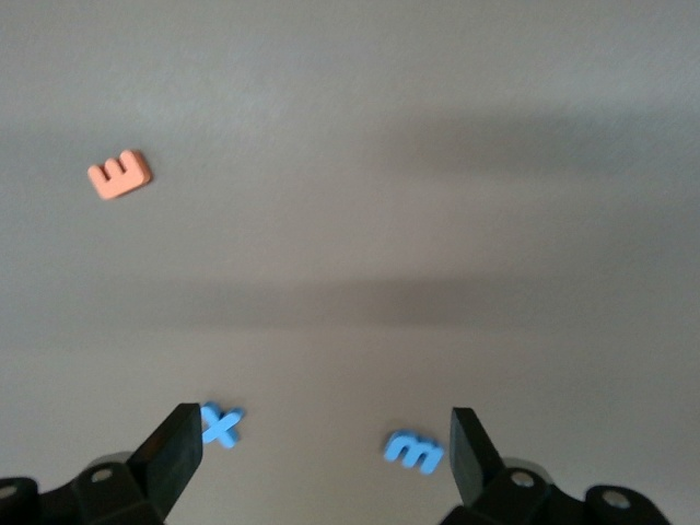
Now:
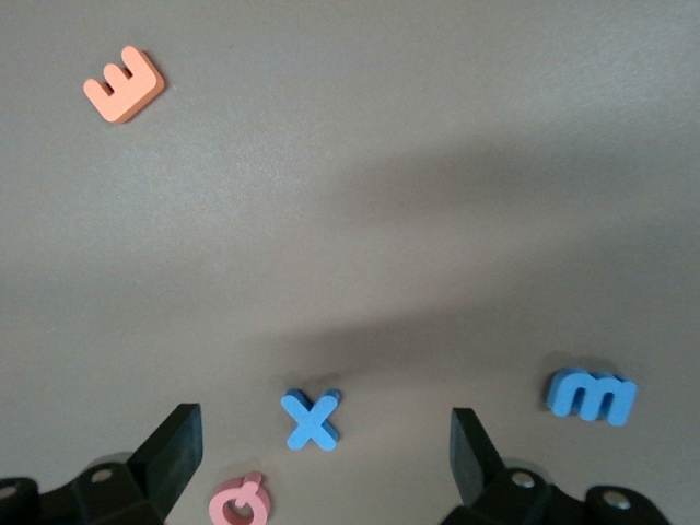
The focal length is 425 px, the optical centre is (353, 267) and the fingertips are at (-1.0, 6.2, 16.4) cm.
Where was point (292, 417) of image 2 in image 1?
[206, 422]
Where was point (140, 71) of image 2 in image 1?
[133, 170]
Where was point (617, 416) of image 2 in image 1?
[426, 468]
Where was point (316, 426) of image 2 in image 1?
[222, 430]
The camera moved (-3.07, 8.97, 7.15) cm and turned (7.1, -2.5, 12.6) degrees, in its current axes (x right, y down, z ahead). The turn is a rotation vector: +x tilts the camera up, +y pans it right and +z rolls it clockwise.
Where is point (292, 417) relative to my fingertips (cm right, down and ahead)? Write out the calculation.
Same point in image 1: (206, 422)
Lens distortion: small
Without the rotation = (206, 422) rotated by (-7.1, 2.5, -12.6) degrees = (263, 510)
Shift in y = 510 - 417 = 93 px
Pixels from centre = 510 - 267 = 243 px
Depth = (focal length × move down - pixels from centre × move ahead) / shift = (425 × 8.97 - 243 × 7.15) / 93 = (3812.25 - 1737.45) / 93 = 2074.8 / 93 = 22.3 cm
Right of the camera = (x - centre x) × depth / focal length = (292 - 353) × 22.3 / 425 = -3.2 cm
Down from the camera = (y - centre y) × depth / focal length = (417 - 267) × 22.3 / 425 = 7.9 cm
From the fingertips = (right, down, depth) - fingertips = (-3.2, 7.9, 22.3) - (-1.0, 6.2, 16.4) = (-2.2, 1.7, 5.9) cm
Would the fingertips close on that exact spot? no
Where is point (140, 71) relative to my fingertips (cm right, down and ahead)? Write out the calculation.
Same point in image 1: (133, 170)
Lens distortion: small
Without the rotation = (133, 170) rotated by (-7.1, 2.5, -12.6) degrees = (149, 271)
Shift in y = 271 - 71 = 200 px
Pixels from centre = 271 - 267 = 4 px
Depth = (focal length × move down - pixels from centre × move ahead) / shift = (425 × 8.97 - 4 × 7.15) / 200 = (3812.25 - 28.6) / 200 = 3783.65 / 200 = 18.9 cm
Right of the camera ≈ -9.6 cm
Down from the camera ≈ -8.8 cm
From the fingertips = (right, down, depth) - fingertips = (-9.6, -8.8, 18.9) - (-1.0, 6.2, 16.4) = (-8.6, -15.0, 2.5) cm
Would the fingertips close on that exact spot? no
